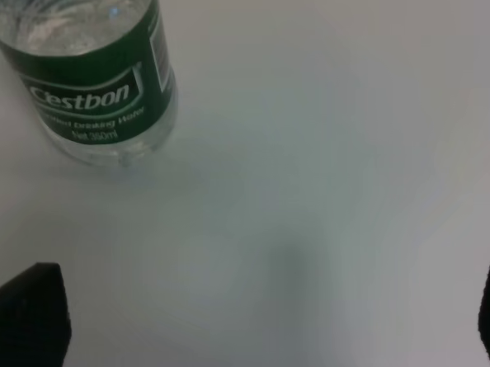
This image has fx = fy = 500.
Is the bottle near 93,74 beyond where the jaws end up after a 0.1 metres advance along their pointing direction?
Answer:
No.
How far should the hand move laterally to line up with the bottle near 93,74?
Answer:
Left 0.05 metres.
